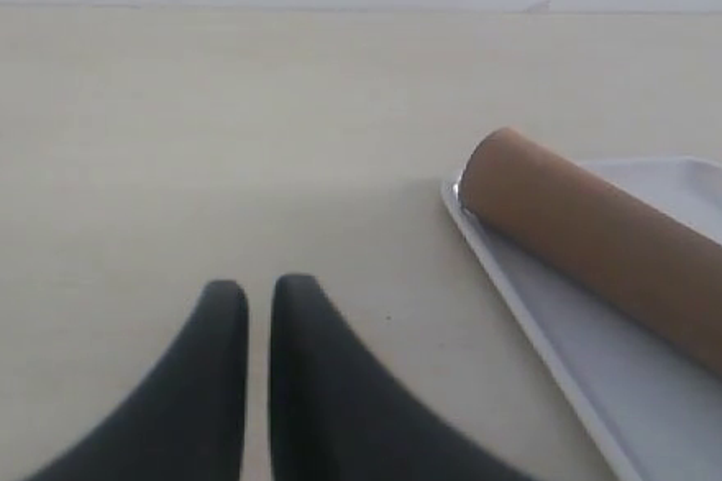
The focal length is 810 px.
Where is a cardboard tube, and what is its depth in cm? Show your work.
Pixel: (701, 296)
Opposite edges: (615, 307), (673, 219)
Size in the image = √((673 - 615)² + (307 - 219)²) = 105 px
Physical size ≈ 4.8 cm
Depth = focal length · physical size / size in the image = 810 · 4.8 / 105 = 37.0 cm
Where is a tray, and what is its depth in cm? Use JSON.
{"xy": [698, 455], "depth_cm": 32.8}
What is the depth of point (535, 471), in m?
0.317
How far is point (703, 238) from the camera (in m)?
0.368
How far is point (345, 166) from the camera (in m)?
0.490
